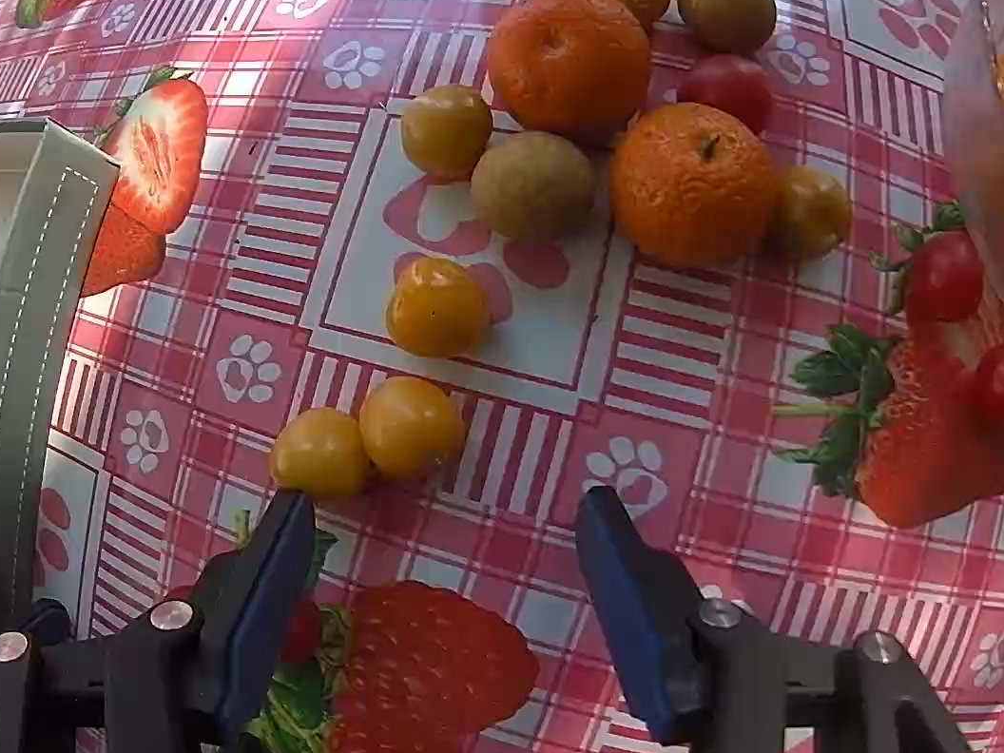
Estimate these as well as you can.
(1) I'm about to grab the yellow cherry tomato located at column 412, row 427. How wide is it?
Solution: Around 2 centimetres across.
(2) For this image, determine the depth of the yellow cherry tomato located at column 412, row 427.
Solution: I'd estimate 12 centimetres.
